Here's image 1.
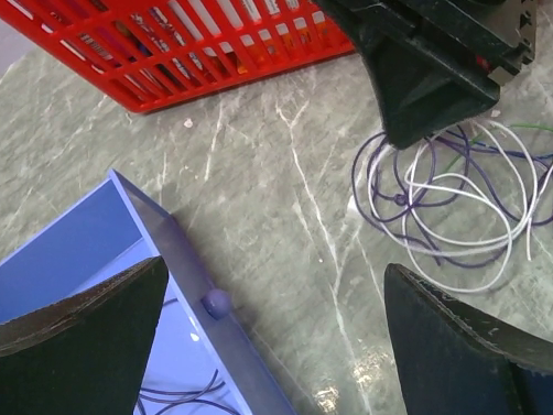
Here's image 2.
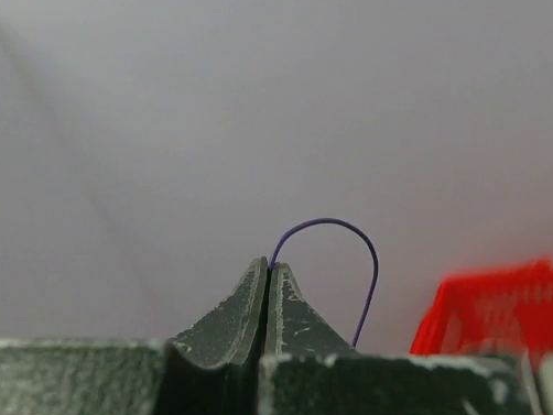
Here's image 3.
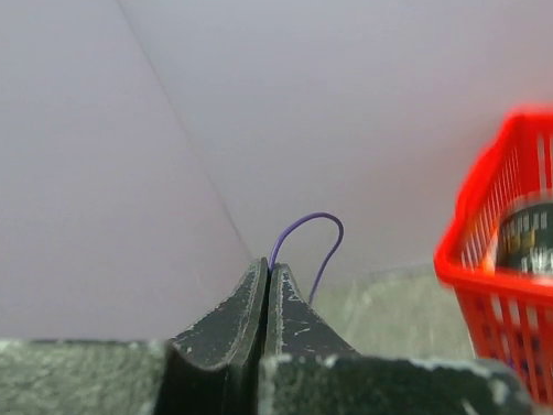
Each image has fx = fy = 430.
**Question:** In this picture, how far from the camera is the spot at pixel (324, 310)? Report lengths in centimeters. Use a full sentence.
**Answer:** From the lens, the spot at pixel (324, 310) is about 72.3 centimetres away.

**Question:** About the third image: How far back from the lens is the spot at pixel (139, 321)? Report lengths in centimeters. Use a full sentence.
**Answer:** The camera sees the spot at pixel (139, 321) at a depth of 42.9 centimetres.

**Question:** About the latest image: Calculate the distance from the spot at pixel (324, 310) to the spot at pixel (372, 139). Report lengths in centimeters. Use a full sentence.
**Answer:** The distance from the spot at pixel (324, 310) to the spot at pixel (372, 139) is 30.0 centimetres.

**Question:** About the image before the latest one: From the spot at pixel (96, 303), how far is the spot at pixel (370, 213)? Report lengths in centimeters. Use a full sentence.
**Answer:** The distance of the spot at pixel (96, 303) from the spot at pixel (370, 213) is about 41.9 centimetres.

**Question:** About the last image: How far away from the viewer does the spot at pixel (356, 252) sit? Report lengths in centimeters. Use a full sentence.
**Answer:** Measured from the camera, the spot at pixel (356, 252) is 72.7 centimetres away.

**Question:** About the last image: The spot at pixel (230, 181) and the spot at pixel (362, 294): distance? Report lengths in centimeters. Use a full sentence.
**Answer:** The actual distance between the spot at pixel (230, 181) and the spot at pixel (362, 294) is close to 29.2 centimetres.

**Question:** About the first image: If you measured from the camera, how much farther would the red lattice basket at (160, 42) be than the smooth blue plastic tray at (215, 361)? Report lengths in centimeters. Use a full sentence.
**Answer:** Compared with the smooth blue plastic tray at (215, 361), the red lattice basket at (160, 42) is farther from the lens by 12.6 centimetres.

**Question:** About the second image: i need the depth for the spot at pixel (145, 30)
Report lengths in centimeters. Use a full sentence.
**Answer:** The camera is separated from the spot at pixel (145, 30) by 61.1 centimetres.

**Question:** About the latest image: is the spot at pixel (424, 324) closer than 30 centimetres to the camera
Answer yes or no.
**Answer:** no

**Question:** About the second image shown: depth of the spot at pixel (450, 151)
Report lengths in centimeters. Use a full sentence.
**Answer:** The z-distance from the camera to the spot at pixel (450, 151) is 56.4 centimetres.

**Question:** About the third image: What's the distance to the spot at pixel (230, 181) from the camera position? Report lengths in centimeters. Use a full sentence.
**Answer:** The spot at pixel (230, 181) lies at roughly 66.6 centimetres from the camera.

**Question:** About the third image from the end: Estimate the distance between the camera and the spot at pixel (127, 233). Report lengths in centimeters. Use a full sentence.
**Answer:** The range from the camera to the spot at pixel (127, 233) is 34.4 centimetres.

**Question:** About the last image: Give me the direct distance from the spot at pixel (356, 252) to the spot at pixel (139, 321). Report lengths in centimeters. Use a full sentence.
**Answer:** The Euclidean distance from the spot at pixel (356, 252) to the spot at pixel (139, 321) measures 40.5 centimetres.

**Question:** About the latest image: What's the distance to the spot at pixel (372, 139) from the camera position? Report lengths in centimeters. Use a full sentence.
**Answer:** Looking through the camera, the spot at pixel (372, 139) is about 60.8 centimetres away.

